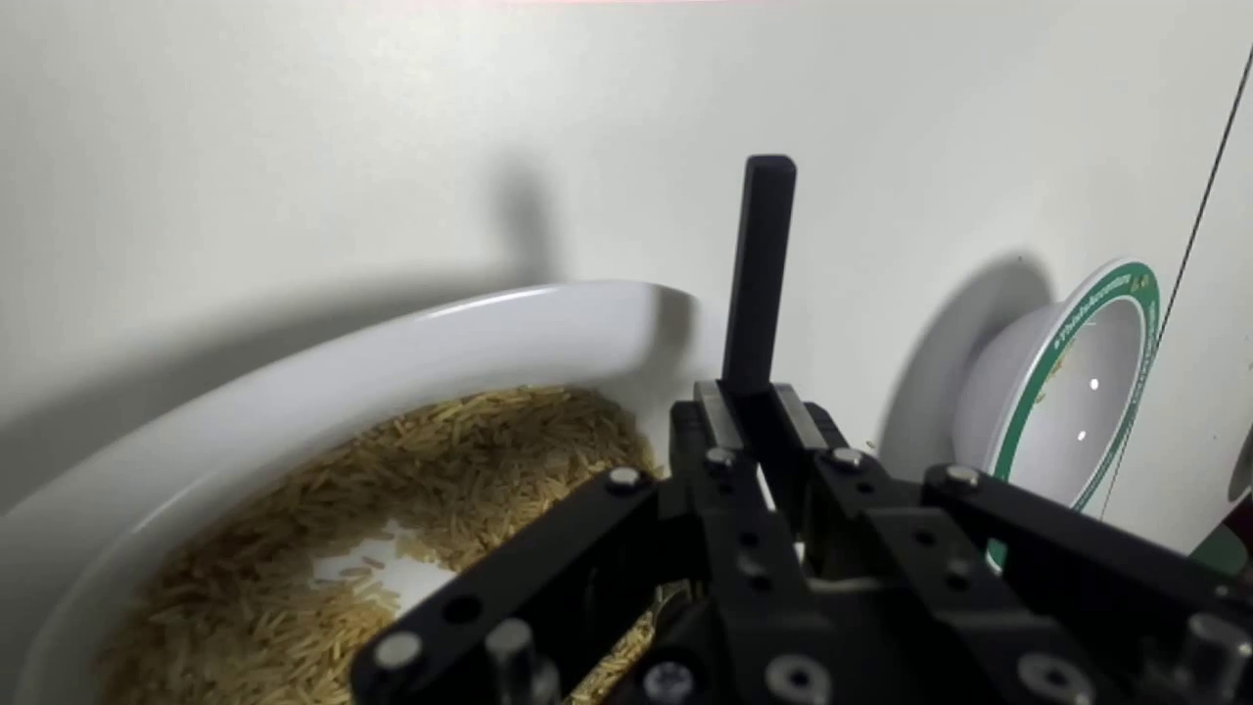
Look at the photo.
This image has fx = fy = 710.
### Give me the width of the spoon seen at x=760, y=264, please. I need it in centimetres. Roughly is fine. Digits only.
1

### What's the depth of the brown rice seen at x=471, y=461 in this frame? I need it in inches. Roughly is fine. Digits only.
7

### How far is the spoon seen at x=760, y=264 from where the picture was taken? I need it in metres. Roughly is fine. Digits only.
0.16

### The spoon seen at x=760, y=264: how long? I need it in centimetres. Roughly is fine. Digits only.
5

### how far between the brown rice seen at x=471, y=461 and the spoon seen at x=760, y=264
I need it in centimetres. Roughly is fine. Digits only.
9

